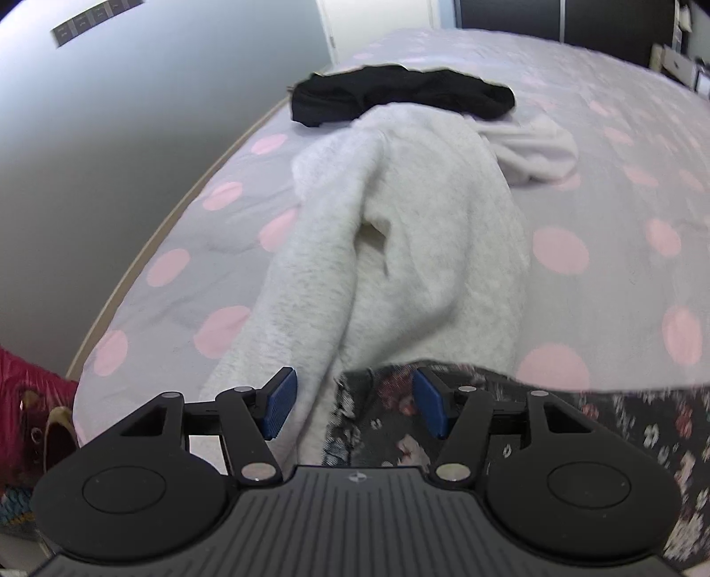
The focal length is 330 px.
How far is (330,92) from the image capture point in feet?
1.588

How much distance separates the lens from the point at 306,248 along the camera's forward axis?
0.192 metres

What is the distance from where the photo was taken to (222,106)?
4.395ft

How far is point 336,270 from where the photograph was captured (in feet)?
0.576

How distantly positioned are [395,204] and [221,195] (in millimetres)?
362

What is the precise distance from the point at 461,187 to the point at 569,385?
0.190 meters

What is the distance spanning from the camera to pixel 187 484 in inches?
1.96

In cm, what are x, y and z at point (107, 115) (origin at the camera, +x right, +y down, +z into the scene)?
(-93.4, -65.6, 80.9)

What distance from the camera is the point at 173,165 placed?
47.09 inches

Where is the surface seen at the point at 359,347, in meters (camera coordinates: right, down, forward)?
(0.000, 0.029, 0.172)

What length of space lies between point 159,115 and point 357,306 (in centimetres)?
141.3

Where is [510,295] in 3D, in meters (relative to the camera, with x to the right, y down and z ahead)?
(0.109, 0.002, 0.219)

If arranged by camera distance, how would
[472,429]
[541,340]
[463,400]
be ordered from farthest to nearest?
[541,340]
[463,400]
[472,429]

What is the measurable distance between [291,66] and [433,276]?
7.084 ft

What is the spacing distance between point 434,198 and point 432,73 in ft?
1.268

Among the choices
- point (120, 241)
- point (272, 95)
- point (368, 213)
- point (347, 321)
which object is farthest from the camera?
point (272, 95)

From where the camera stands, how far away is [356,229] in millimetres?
200

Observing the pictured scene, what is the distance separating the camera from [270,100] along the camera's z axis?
1.654 meters

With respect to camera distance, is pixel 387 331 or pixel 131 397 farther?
pixel 131 397

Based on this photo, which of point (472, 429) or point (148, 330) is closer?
point (472, 429)

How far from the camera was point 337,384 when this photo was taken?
0.535ft

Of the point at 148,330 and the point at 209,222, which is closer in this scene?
the point at 148,330

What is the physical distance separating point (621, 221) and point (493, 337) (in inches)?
12.19
